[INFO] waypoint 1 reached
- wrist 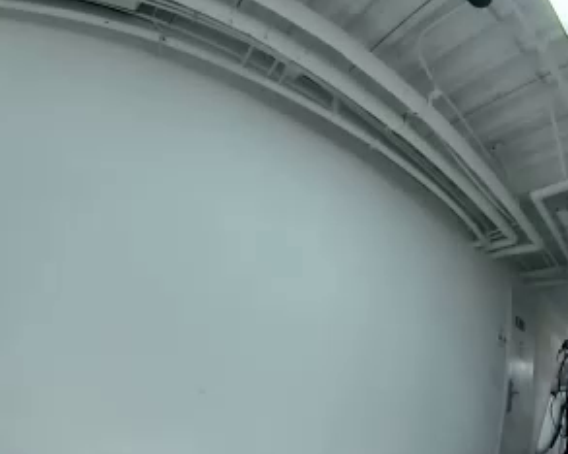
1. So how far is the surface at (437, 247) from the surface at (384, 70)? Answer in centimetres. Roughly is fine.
129 centimeters
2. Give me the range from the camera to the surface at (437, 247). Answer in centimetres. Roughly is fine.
205 centimeters
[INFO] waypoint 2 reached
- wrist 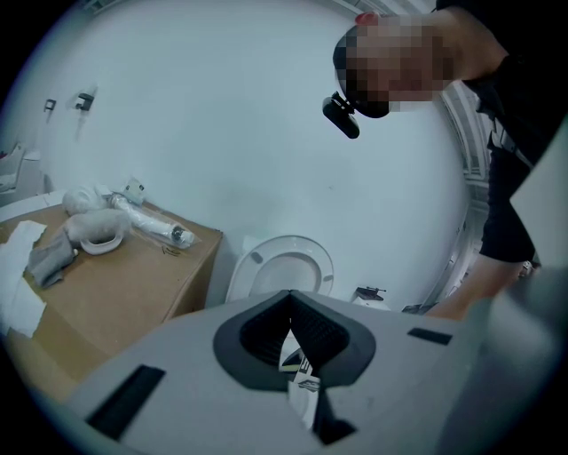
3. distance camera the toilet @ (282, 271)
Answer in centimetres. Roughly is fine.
42 centimeters
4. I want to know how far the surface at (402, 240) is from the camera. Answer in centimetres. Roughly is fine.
85 centimeters
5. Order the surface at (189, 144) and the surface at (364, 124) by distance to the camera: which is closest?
The surface at (189, 144)
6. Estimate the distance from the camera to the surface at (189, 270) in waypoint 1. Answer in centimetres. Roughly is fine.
111 centimeters
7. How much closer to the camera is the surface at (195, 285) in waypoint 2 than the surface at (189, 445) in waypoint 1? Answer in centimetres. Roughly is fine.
55 centimeters
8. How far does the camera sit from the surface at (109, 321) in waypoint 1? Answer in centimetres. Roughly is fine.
90 centimeters
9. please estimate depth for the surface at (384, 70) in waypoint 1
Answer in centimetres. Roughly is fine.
138 centimeters
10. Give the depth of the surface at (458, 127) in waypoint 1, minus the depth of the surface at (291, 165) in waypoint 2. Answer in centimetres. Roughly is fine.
132 centimeters
